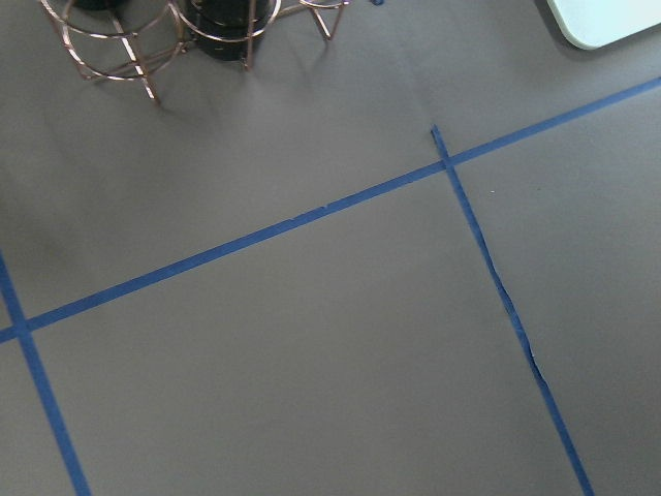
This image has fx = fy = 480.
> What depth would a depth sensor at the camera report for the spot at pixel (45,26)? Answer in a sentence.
The distance from the camera to the spot at pixel (45,26) is 16.3 inches.
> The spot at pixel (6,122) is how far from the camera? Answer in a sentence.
The spot at pixel (6,122) sits 15.7 inches from the camera.
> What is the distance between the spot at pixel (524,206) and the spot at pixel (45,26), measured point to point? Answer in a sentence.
The estimated distance from the spot at pixel (45,26) to the spot at pixel (524,206) is 18.7 inches.
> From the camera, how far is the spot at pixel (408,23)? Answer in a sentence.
From the lens, the spot at pixel (408,23) is about 19.4 inches away.
